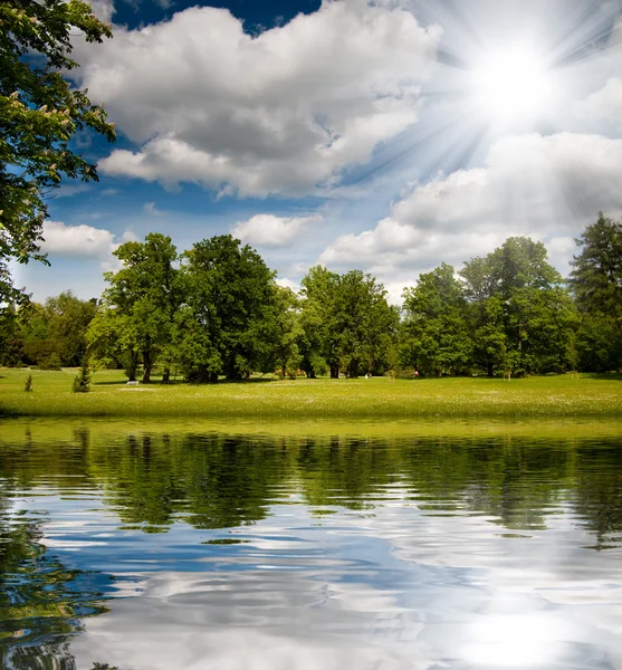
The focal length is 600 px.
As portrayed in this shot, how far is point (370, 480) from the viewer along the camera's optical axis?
47.1 ft

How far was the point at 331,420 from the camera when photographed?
41688 mm

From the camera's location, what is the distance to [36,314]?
2672 cm

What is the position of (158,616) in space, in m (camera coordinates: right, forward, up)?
(-1.34, 5.25, -2.47)

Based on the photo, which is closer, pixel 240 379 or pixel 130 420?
pixel 130 420

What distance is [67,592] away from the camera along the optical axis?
19.2ft

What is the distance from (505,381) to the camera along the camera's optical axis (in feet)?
220

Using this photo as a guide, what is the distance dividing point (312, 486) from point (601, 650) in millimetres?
9282

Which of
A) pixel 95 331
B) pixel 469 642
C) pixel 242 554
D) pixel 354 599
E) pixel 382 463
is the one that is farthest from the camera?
pixel 95 331

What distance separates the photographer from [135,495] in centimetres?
1227

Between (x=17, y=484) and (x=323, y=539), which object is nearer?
(x=323, y=539)

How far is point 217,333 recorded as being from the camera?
78.6 metres

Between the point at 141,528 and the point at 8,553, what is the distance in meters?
1.91

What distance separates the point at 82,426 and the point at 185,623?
108 feet

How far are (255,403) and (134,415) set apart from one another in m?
9.34

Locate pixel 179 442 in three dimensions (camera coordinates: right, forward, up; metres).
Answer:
(-5.58, 25.34, -4.56)

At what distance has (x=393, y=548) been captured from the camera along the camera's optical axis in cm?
771

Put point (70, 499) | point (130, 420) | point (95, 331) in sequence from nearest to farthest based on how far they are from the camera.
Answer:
1. point (70, 499)
2. point (130, 420)
3. point (95, 331)

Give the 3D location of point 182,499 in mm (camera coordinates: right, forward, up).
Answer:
(-2515, 11719, -3226)

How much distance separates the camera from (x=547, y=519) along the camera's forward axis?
960cm

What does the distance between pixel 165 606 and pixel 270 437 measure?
22.8 m

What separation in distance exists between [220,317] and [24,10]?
58.1 m

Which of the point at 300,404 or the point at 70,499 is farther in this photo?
the point at 300,404
